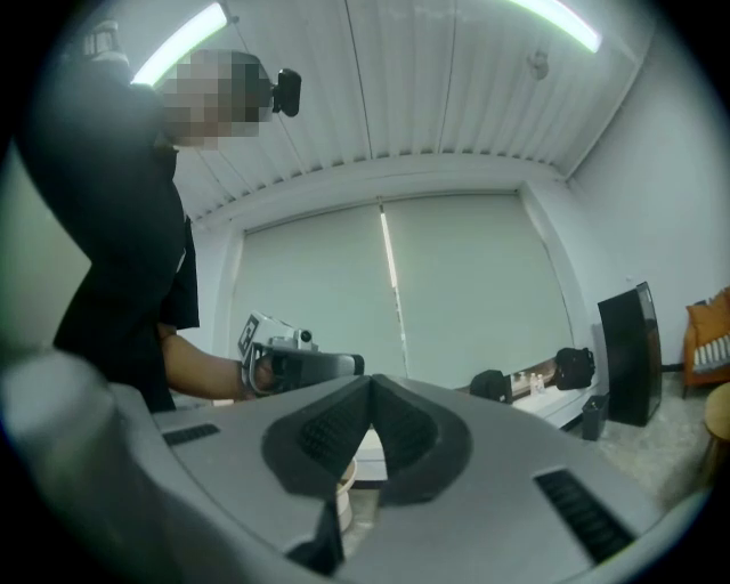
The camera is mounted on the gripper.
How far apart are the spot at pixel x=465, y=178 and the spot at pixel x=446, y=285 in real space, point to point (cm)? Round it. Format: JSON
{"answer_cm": 120}
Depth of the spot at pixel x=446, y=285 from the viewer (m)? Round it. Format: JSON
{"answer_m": 1.59}
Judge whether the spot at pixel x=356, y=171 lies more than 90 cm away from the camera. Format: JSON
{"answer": true}
